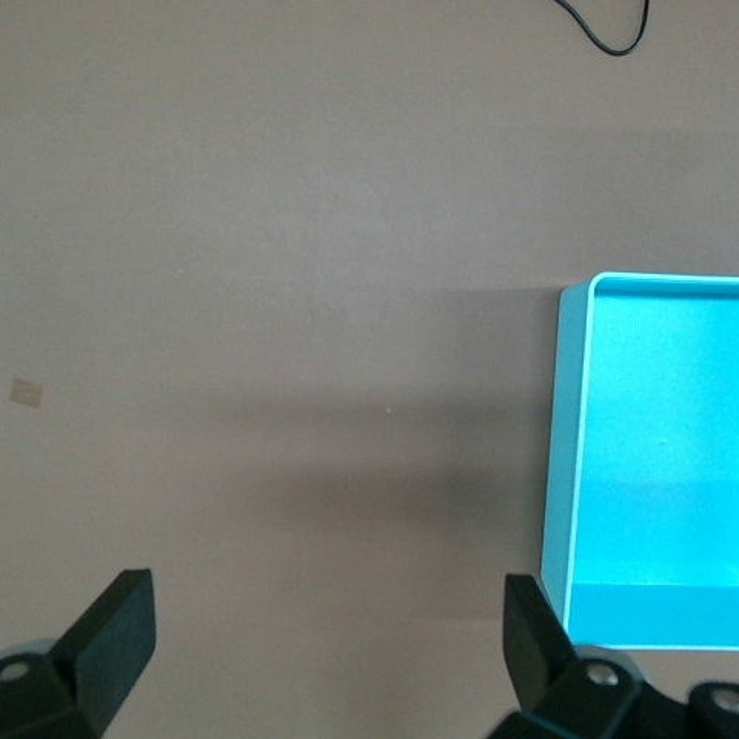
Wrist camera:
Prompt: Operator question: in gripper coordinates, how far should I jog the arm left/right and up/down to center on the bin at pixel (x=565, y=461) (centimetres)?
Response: right by 18.3 centimetres and down by 6.1 centimetres

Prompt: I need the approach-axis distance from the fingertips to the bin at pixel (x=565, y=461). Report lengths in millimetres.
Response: 357 millimetres

